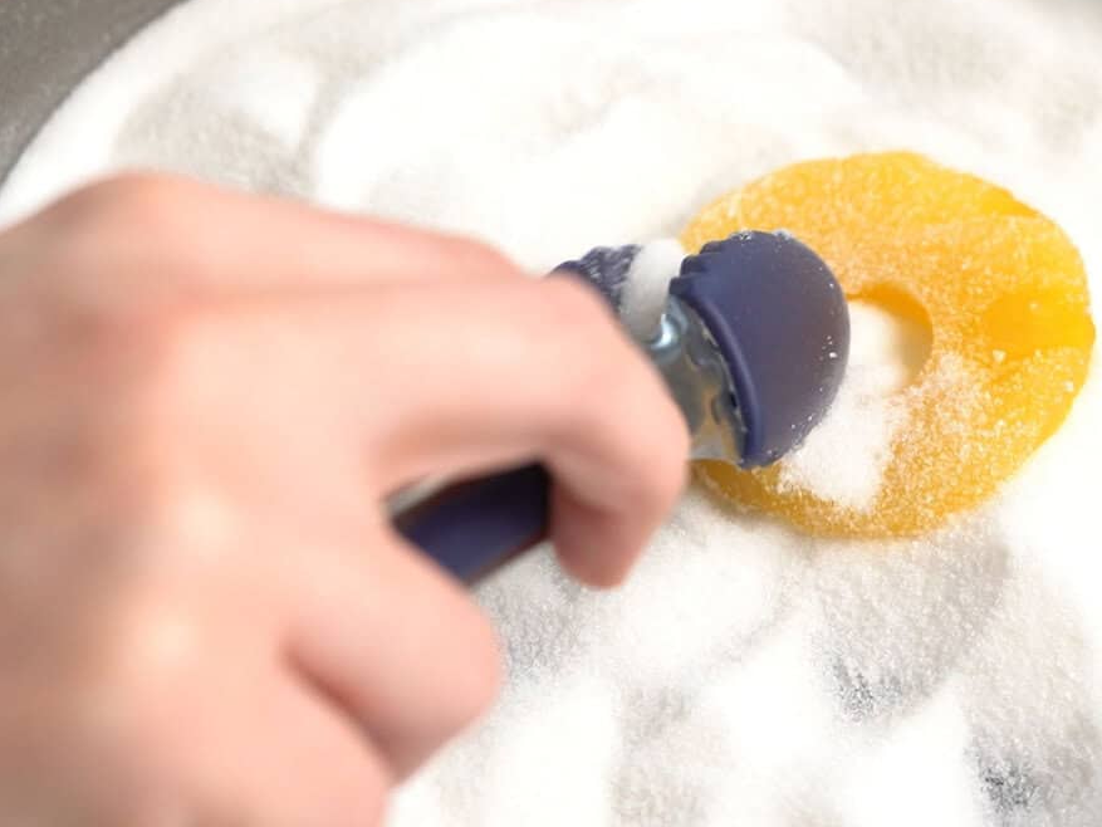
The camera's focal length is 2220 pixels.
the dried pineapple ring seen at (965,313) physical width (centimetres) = 9
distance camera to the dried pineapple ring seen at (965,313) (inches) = 18
